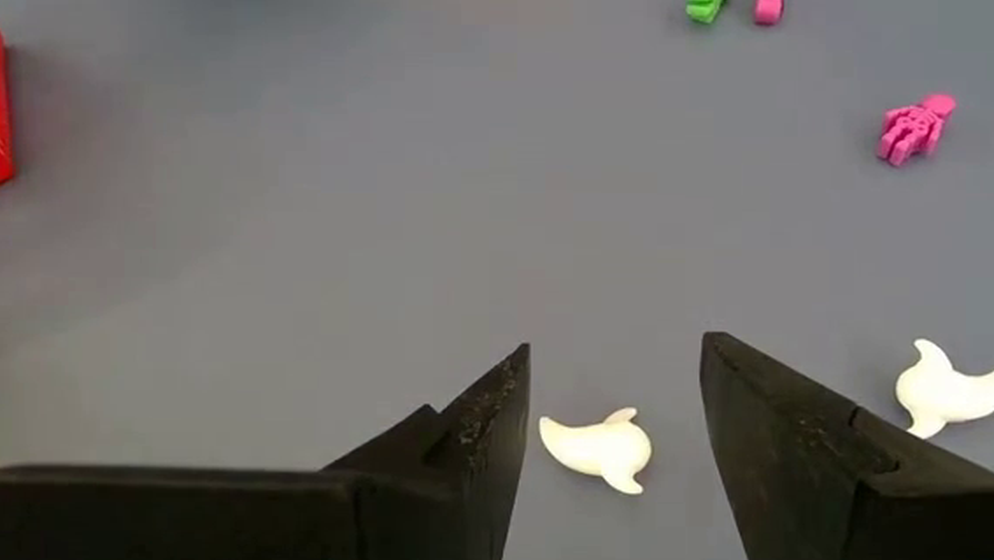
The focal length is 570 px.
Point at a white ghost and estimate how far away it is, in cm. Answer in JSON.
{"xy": [596, 450], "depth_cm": 14.9}
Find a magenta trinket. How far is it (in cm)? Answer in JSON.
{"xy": [912, 127], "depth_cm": 20.4}
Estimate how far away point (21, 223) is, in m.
0.223
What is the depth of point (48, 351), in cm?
18.8
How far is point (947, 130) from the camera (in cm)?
21.6
